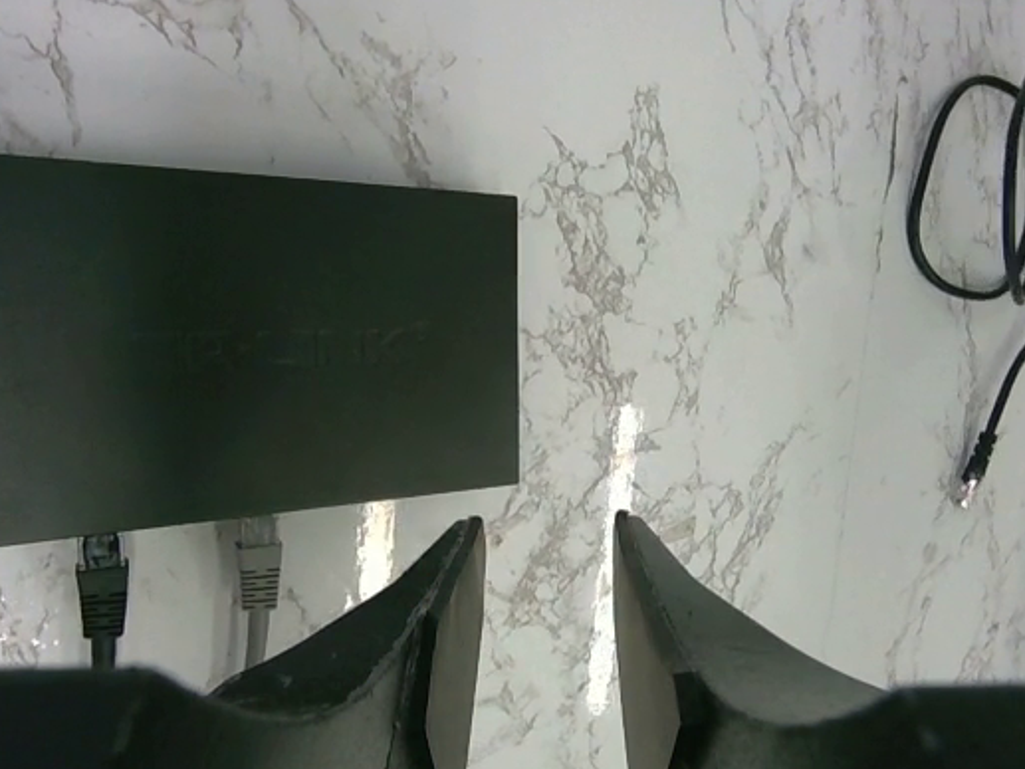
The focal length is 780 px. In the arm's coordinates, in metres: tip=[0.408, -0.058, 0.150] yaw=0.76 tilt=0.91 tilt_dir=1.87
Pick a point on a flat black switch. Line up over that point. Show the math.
Flat black switch: pixel (225, 335)
Where the gripper would land: (371, 468)
Error right in the picture ~ -0.043 m
Error up in the picture ~ 0.041 m
Picture right, in the arm's axes = (cos(yaw), sin(yaw)) = (cos(0.76), sin(0.76)) = (0.725, 0.689)
Picture up, in the arm's axes = (-sin(yaw), cos(yaw)) = (-0.689, 0.725)
Move = error right * picture right + error up * picture up = -0.043 * (0.725, 0.689) + 0.041 * (-0.689, 0.725) = (-0.059, 0.000) m
Target = tip + move = (0.408, -0.058) + (-0.059, 0.000) = (0.349, -0.058) m
Distance to move = sqrt((-0.059)**2 + 0.000**2) = 0.059 m
Lined up to begin with (within 0.02 m)? 0.059 >= 0.02, so no
